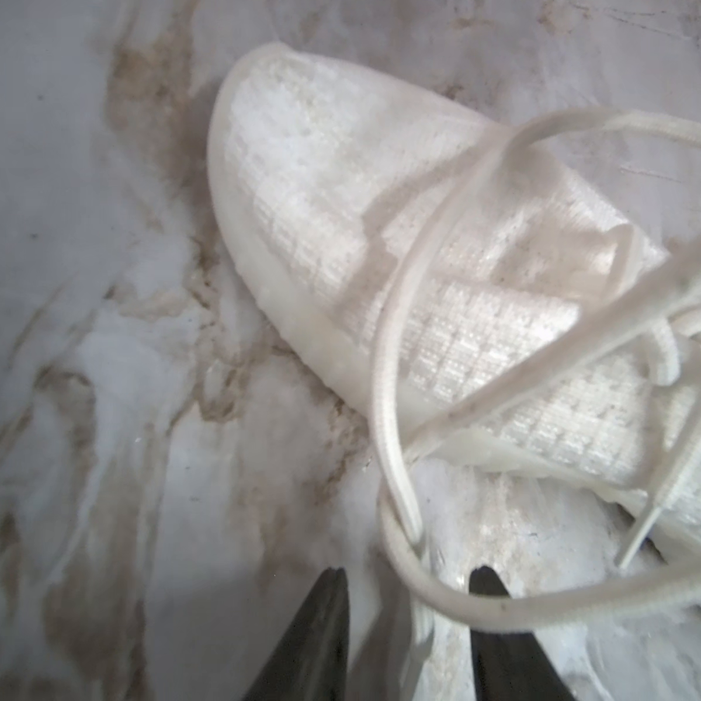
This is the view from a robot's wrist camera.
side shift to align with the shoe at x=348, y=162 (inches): left by 0.5
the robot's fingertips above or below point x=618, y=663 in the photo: above
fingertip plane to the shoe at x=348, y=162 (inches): 1.3
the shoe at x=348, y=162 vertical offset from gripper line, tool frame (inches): up by 3.4
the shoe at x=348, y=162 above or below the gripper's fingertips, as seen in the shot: above
